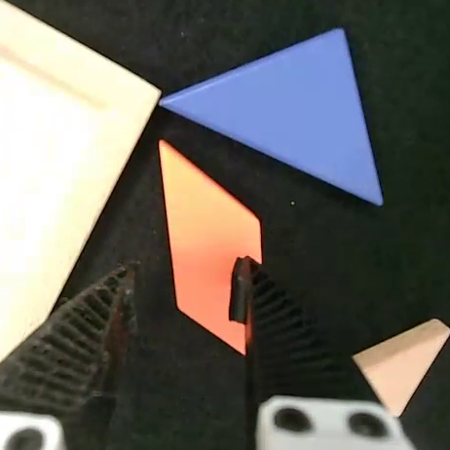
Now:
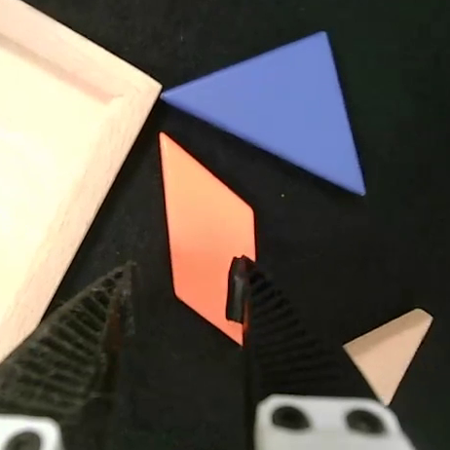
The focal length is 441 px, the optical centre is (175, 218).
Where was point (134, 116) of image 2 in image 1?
[132, 124]
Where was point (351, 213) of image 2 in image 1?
[366, 222]
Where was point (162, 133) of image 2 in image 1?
[162, 141]
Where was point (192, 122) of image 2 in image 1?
[194, 127]
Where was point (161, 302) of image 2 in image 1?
[164, 312]
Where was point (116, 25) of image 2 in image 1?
[111, 24]
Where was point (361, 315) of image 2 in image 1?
[374, 325]
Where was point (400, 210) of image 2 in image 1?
[420, 218]
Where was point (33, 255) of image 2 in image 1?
[32, 266]
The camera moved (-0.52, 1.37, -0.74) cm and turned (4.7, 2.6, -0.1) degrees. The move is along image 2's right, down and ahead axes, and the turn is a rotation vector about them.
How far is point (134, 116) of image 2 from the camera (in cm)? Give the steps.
In image 1: (132, 124)
Lens distortion: small
Without the rotation = (132, 124) rotated by (-4.7, -2.6, 0.1) degrees = (113, 161)
Disparity in y = 161 − 116 = 45 px
Pixels from centre = 161 − 218 = -57 px
Depth = (focal length × move down − pixels from centre × move ahead) / disparity = (441 × 1.37 − (-57) × (-0.74)) / 45 = (604.17 − 42.18) / 45 = 561.99 / 45 = 12.5 cm
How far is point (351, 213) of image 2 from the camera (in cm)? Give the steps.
In image 1: (366, 222)
Lens distortion: small
Without the rotation = (366, 222) rotated by (-4.7, -2.6, 0.1) degrees = (343, 258)
Disparity in y = 258 − 213 = 45 px
Pixels from centre = 258 − 218 = 40 px
Depth = (focal length × move down − pixels from centre × move ahead) / disparity = (441 × 1.37 − 40 × (-0.74)) / 45 = (604.17 − (-29.6)) / 45 = 633.77 / 45 = 14.1 cm
